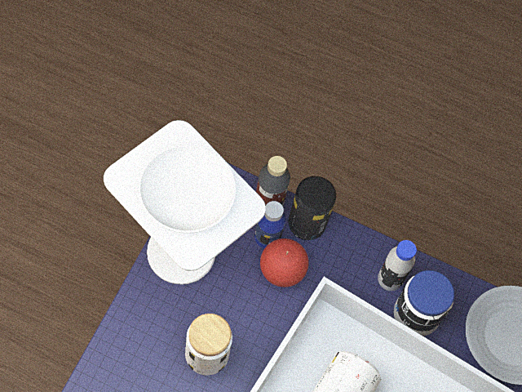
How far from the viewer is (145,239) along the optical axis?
262.3 centimetres

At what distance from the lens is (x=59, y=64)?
280.9 cm

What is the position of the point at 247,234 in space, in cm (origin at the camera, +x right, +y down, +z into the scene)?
(-2.3, 6.6, 183.8)

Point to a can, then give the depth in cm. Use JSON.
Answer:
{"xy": [311, 207], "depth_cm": 173.5}

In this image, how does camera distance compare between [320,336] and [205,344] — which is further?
[320,336]

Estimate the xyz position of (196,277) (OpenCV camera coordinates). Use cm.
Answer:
(-10.7, 13.4, 178.9)

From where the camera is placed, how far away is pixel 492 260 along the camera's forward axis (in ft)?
8.795

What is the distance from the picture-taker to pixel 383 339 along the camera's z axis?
5.830 feet

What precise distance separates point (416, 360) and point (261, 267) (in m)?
0.295

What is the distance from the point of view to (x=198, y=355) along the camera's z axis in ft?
5.398

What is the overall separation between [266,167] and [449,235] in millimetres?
1055

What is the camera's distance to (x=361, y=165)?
9.060 ft

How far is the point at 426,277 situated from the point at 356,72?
1.252 meters

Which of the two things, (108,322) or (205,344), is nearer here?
(205,344)

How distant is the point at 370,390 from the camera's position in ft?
5.488

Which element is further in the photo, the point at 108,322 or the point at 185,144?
the point at 108,322

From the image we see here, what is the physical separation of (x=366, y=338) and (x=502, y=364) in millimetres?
227

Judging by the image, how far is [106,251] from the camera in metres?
2.601
